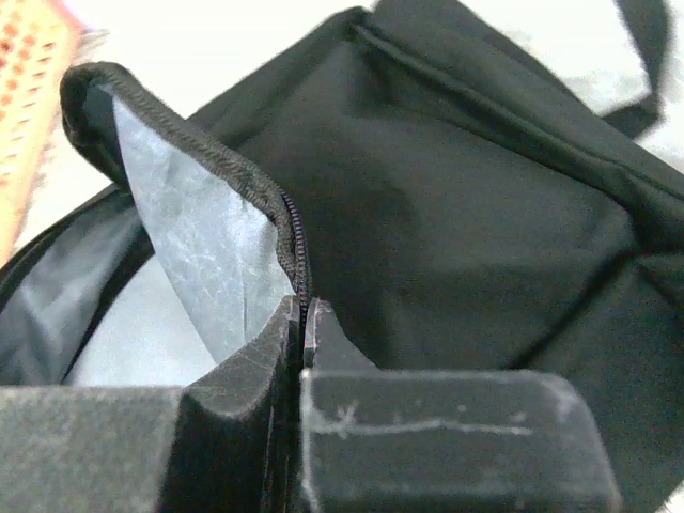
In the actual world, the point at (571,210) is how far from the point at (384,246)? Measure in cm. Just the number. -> 8.7
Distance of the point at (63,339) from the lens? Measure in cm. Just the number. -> 32.1
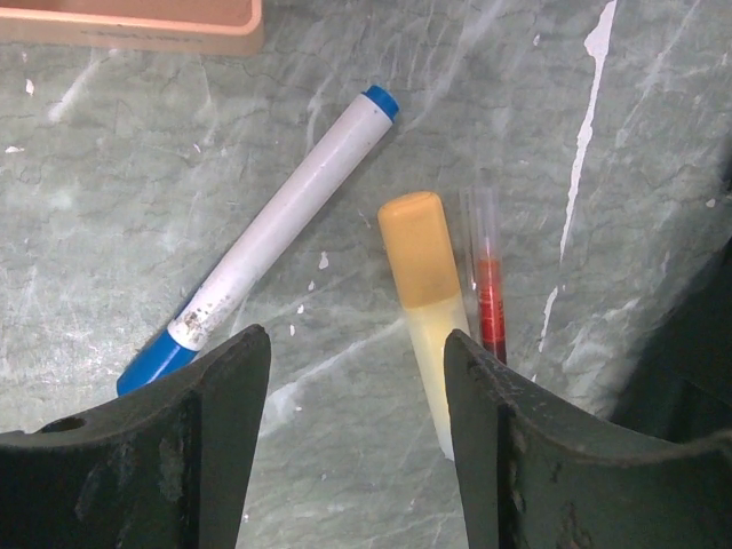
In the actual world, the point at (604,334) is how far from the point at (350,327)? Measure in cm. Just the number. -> 11.9
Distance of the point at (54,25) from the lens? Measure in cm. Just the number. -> 13.0
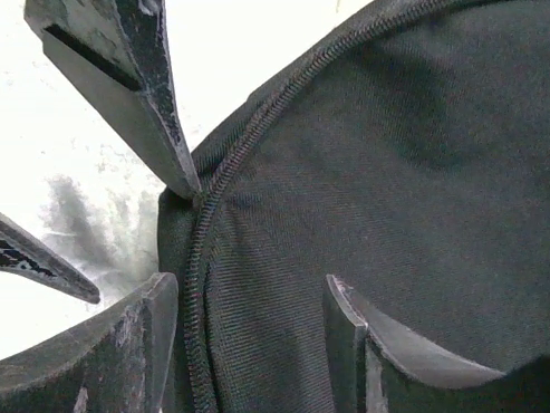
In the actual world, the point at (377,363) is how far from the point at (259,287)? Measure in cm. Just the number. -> 9.3
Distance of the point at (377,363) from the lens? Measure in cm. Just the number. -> 7.9
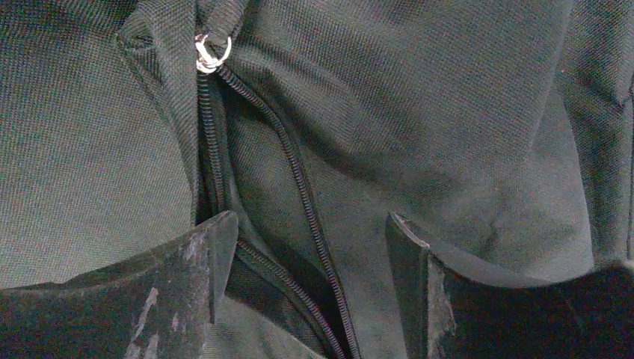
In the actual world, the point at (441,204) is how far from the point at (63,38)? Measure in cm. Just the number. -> 16.5
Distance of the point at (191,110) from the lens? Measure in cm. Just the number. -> 11.9
